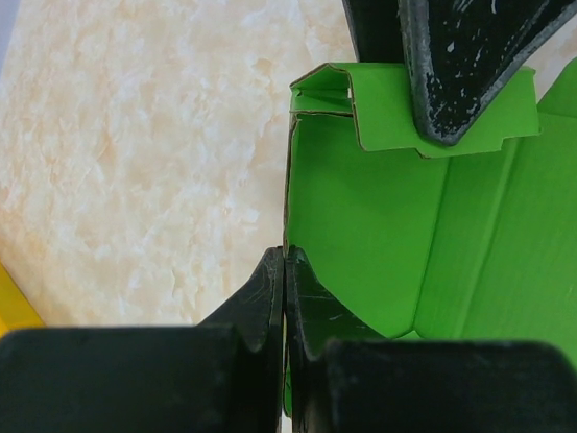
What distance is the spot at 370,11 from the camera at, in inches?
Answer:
The distance between the lens and the spot at 370,11 is 5.1in.
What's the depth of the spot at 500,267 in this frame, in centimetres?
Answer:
From where the picture was taken, the spot at 500,267 is about 16.4cm away.
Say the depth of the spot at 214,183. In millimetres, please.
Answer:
The spot at 214,183 lies at roughly 378mm from the camera.
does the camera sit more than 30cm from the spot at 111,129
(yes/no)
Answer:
yes
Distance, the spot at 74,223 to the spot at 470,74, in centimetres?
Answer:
The spot at 470,74 lies at a distance from the spot at 74,223 of about 46.5cm.
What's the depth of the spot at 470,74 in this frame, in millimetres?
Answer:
The camera is separated from the spot at 470,74 by 98mm.
